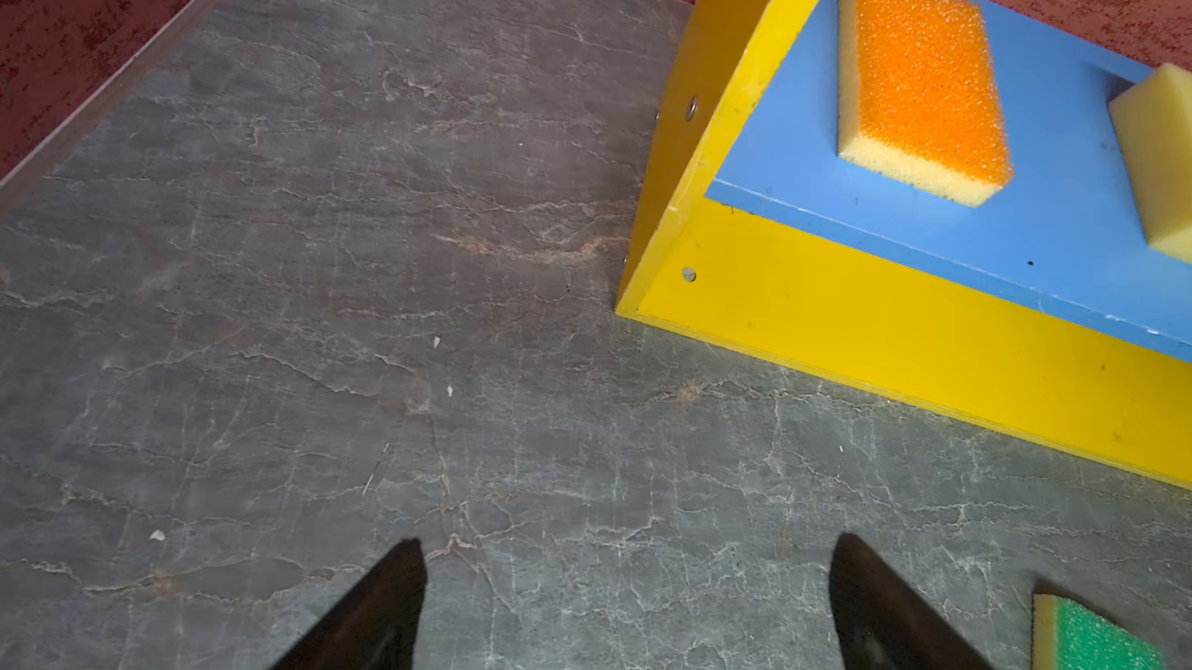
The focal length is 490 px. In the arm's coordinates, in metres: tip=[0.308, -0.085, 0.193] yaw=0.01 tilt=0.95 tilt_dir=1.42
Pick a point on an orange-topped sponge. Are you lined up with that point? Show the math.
Orange-topped sponge: pixel (921, 74)
Spot straight below the gripper: (541, 558)
Gap right in the picture ≈ 0.143 m
Gap up in the picture ≈ 0.182 m
Picture right, in the arm's axes = (cos(yaw), sin(yaw)) = (cos(0.01), sin(0.01)) = (1.000, 0.010)
Picture up, in the arm's axes = (-sin(yaw), cos(yaw)) = (-0.010, 1.000)
Move = gap right × picture right + gap up × picture up = 0.143 × (1.000, 0.010) + 0.182 × (-0.010, 1.000) = (0.141, 0.183) m
Target = tip + move = (0.308, -0.085) + (0.141, 0.183) = (0.449, 0.098) m
Distance to move = √(0.141² + 0.183²) = 0.231 m
Lined up (within 0.02 m)? 0.231 ≥ 0.02, so no
